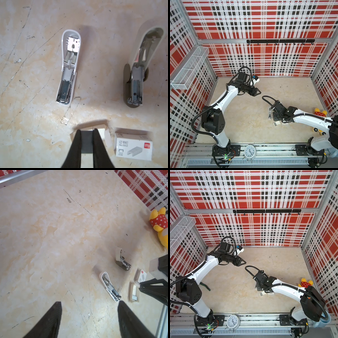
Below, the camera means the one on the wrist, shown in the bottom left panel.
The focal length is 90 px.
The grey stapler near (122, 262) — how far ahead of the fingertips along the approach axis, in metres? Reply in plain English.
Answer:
In the pointing direction, the distance still to close between the jaws and the grey stapler near (122, 262) is 0.242 metres.
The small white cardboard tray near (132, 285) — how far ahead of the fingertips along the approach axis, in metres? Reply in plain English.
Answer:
In the pointing direction, the distance still to close between the jaws and the small white cardboard tray near (132, 285) is 0.205 metres.
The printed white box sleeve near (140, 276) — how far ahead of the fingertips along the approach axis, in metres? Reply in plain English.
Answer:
In the pointing direction, the distance still to close between the jaws and the printed white box sleeve near (140, 276) is 0.231 metres.
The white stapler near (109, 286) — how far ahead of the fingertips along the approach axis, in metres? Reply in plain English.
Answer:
In the pointing direction, the distance still to close between the jaws and the white stapler near (109, 286) is 0.174 metres.
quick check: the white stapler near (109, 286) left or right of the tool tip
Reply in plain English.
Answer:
To reach the white stapler near (109, 286), the hand has to go right.
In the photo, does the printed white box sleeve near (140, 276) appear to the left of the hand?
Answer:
no
